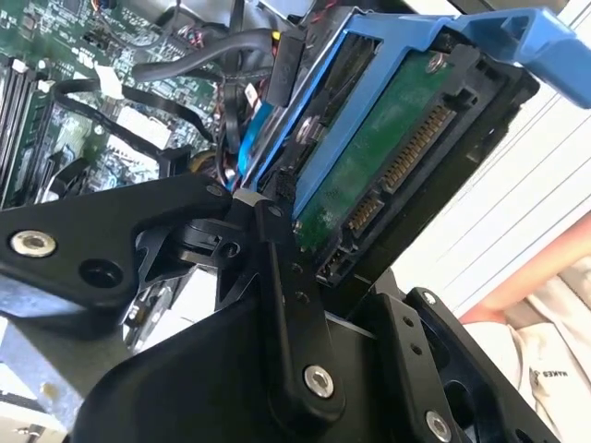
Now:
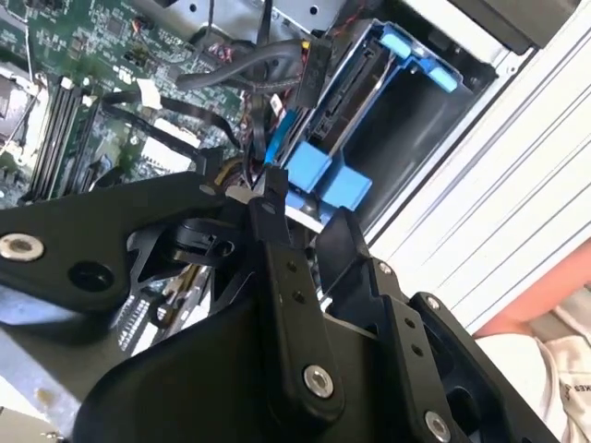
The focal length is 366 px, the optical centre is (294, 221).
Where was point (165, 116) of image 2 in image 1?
[132, 105]
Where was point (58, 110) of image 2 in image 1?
[12, 94]
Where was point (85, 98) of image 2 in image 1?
[41, 83]
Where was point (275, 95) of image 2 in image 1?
[250, 84]
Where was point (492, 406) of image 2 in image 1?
on the gripper
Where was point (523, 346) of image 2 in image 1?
[498, 334]
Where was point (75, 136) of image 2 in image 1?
[31, 125]
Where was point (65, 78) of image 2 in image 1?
[16, 61]
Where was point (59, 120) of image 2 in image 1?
[14, 106]
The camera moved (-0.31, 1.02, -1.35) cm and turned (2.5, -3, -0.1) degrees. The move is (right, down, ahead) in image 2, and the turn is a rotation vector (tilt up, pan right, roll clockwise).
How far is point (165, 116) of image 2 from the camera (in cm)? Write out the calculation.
Same point in image 1: (132, 105)
Lens distortion: small
Without the rotation = (132, 105) rotated by (-2.5, 3, 0.1) degrees = (156, 124)
Parallax in x = 156 - 165 = -9 px, too small to triangulate
Depth ≈ 34.2 cm
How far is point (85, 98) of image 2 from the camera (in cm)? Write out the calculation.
Same point in image 1: (41, 83)
Lens distortion: small
Without the rotation = (41, 83) rotated by (-2.5, 3, 0.1) degrees = (72, 105)
Parallax in x = 72 - 85 = -13 px
Pixels from centre = 72 - 294 = -222 px
Depth = (focal length × move right - pixels from centre × move ahead) / parallax = (366 × (-0.31) - (-222) × (-1.35)) / (-13) = (-113.46 - 299.7) / (-13) = -413.16 / (-13) = 31.8 cm
